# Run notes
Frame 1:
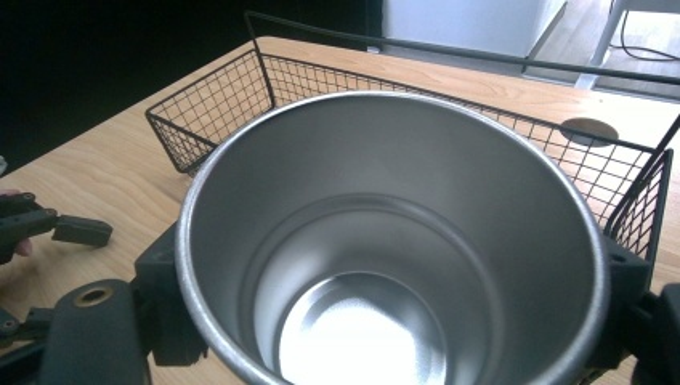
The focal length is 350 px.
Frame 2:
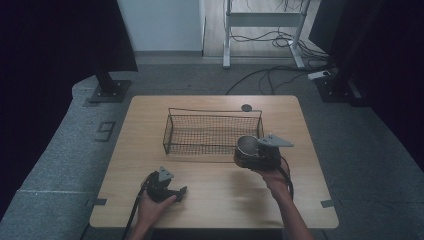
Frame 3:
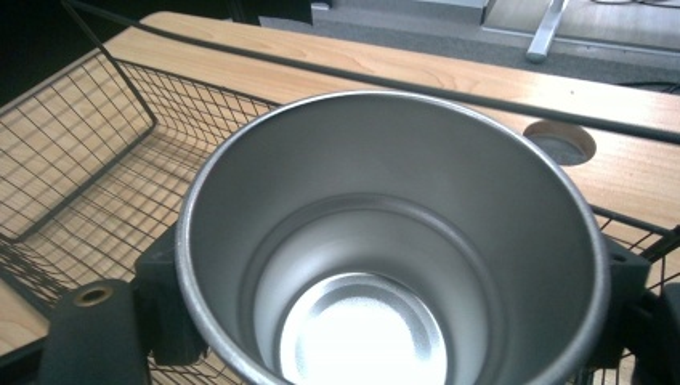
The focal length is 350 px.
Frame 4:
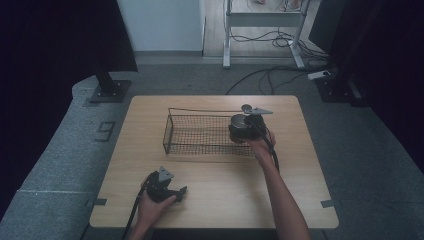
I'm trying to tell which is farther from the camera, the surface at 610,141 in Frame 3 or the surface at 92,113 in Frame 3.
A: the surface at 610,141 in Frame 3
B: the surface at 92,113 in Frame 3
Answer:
B
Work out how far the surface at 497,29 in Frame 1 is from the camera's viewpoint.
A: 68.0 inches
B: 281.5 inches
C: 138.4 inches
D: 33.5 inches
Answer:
A
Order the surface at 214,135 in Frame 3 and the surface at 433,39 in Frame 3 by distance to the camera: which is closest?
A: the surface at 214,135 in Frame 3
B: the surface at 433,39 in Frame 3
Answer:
A
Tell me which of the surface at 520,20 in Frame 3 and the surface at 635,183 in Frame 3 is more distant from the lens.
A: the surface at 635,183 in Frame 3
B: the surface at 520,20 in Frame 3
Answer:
B
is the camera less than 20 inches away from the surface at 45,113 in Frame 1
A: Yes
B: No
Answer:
B
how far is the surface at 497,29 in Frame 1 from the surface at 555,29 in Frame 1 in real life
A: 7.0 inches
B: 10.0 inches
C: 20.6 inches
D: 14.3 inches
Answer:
C
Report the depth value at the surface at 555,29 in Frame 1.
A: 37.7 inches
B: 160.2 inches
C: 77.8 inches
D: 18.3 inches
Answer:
C
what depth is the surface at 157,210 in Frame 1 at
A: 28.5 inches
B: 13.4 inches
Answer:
B
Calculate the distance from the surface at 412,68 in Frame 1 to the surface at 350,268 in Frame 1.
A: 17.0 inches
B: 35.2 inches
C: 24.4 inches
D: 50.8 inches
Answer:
A
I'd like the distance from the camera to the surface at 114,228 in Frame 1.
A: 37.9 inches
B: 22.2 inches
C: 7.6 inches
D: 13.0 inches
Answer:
D
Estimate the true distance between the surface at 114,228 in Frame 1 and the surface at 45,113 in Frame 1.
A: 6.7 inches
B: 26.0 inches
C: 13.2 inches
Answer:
B
